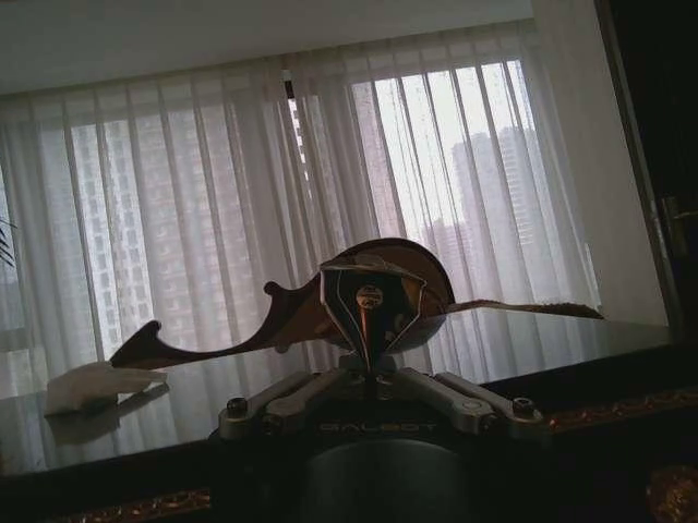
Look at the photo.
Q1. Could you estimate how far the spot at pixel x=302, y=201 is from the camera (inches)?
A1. Approx. 100.6 inches

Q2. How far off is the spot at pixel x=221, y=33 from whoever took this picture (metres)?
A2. Approx. 2.116 metres

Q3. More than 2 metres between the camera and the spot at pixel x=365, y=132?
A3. Yes

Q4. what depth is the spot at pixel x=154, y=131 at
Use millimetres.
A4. Approx. 2531 millimetres

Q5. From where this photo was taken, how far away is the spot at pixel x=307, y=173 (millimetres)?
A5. Approx. 2582 millimetres

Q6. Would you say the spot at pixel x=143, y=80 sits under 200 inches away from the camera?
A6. Yes

